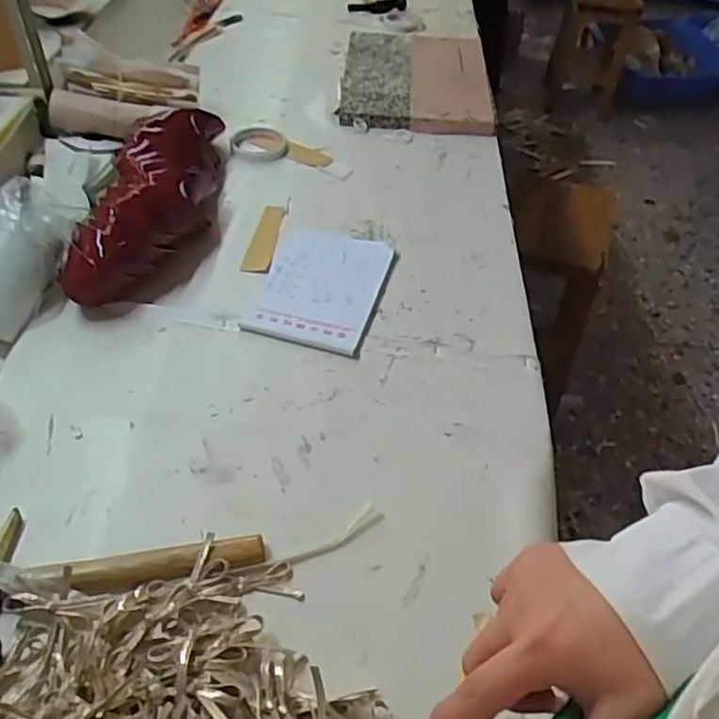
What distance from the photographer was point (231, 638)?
1.746 ft

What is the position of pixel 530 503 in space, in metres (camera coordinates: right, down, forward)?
(0.170, 0.143, 0.664)

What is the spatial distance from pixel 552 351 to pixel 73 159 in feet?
3.595

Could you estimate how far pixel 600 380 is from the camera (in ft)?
5.912

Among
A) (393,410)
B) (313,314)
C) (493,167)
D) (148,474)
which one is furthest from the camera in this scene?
(493,167)

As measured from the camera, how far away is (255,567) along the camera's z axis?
1.942 feet

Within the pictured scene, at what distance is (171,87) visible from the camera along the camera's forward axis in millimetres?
1122

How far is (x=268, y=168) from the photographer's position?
110.3 centimetres

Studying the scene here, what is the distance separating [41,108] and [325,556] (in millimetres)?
924

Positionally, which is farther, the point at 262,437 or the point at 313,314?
the point at 313,314

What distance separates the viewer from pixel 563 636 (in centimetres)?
29.7

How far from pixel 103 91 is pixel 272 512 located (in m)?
0.830

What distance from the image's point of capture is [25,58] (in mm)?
1095

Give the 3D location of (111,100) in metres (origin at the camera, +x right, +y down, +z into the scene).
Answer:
(-0.410, -0.429, 1.104)

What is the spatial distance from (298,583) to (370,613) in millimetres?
68

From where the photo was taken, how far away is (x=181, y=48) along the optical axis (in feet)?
5.321

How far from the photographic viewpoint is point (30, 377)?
0.724 meters

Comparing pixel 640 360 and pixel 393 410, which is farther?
pixel 640 360

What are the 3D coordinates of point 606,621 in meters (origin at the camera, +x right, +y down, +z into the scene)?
(0.111, 0.117, 0.299)

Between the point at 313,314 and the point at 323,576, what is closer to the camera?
the point at 323,576

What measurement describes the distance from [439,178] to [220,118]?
38.7 centimetres

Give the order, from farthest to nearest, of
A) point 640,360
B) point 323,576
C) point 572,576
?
point 640,360, point 323,576, point 572,576

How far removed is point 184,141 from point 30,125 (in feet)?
0.975
